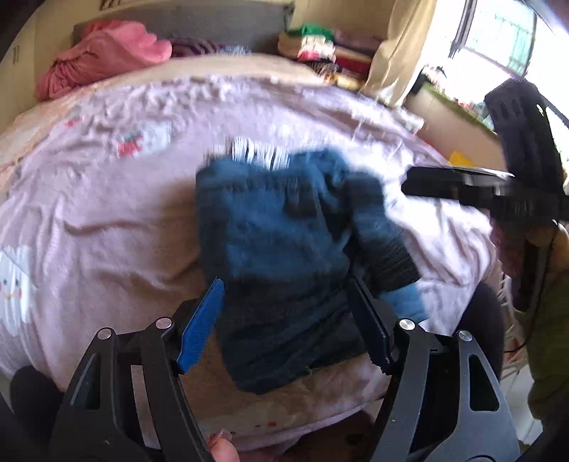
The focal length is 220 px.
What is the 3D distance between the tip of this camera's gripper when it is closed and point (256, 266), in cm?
2.0

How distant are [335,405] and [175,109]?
49.1 centimetres

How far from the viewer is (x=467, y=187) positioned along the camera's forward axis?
101 millimetres

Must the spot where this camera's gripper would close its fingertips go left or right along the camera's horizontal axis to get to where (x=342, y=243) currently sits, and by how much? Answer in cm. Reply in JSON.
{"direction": "right", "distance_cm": 4.2}

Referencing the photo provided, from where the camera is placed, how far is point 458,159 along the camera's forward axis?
1.080 metres

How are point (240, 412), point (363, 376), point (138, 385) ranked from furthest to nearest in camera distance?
point (363, 376) → point (240, 412) → point (138, 385)

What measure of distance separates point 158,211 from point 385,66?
1.944 m

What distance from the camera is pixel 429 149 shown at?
1.405 ft

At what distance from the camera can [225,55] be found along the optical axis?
119.2 centimetres

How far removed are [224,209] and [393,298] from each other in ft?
0.509

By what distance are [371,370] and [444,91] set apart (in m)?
2.199

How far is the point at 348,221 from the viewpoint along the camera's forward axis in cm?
16.3

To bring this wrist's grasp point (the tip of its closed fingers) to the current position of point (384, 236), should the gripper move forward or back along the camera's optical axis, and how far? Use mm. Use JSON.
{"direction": "forward", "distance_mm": 22}

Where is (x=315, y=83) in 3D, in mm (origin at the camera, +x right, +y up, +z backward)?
(141, 633, -813)

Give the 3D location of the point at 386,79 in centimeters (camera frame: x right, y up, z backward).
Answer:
(82.1, 117.6, -132.3)

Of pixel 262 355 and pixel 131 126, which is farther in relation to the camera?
pixel 131 126

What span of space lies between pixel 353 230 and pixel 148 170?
235mm

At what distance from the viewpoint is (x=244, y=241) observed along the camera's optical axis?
0.142 metres

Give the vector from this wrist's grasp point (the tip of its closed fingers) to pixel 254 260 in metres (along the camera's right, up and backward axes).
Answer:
(-0.018, 0.013, -0.005)

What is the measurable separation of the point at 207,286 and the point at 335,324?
0.296ft

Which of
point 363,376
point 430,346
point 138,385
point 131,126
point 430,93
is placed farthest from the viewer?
point 430,93

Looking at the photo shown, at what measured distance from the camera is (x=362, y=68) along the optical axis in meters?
1.399

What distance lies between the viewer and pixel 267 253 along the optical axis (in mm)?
140

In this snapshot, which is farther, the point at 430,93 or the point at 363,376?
the point at 430,93

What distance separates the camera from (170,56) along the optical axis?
0.961 m

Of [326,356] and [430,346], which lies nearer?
[430,346]

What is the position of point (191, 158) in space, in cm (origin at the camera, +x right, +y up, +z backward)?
(-11.6, 8.6, -24.9)
